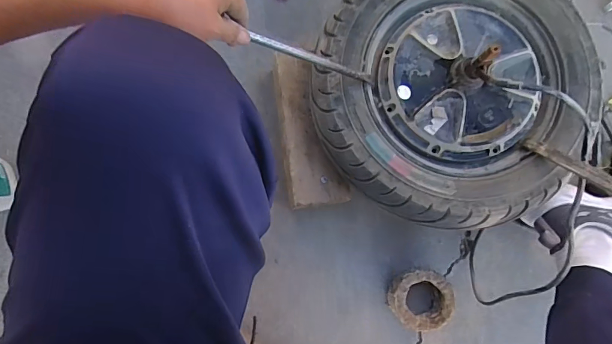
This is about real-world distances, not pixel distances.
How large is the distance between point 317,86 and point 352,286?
0.344 metres

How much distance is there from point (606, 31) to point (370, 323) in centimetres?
70.6

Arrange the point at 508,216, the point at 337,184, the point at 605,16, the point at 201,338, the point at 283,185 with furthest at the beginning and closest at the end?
the point at 605,16, the point at 283,185, the point at 337,184, the point at 508,216, the point at 201,338

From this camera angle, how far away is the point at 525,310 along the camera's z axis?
681 mm

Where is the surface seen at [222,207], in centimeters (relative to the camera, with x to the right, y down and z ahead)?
(-5.1, 2.2, 23.5)

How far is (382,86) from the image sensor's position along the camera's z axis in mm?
554

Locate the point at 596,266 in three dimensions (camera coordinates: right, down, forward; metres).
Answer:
(0.414, 0.137, 0.576)

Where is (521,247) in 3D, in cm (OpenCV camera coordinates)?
(38.0, 13.5, 70.9)

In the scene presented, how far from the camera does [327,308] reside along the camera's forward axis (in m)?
0.660

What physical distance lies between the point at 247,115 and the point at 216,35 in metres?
0.159

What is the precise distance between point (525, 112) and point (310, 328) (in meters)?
0.455

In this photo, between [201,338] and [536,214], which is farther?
[536,214]

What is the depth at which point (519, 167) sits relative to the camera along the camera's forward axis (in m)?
0.529

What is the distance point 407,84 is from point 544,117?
0.622ft

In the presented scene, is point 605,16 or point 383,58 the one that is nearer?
point 383,58

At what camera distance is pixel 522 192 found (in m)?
0.530

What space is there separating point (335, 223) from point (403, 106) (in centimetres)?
23.8

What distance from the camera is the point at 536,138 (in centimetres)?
54.3

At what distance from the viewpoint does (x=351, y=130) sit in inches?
20.79

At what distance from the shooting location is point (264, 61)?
707 millimetres

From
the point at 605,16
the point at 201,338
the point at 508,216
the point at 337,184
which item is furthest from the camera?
the point at 605,16

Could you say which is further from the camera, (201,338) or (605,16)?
(605,16)

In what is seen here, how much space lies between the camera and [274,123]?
0.679 meters
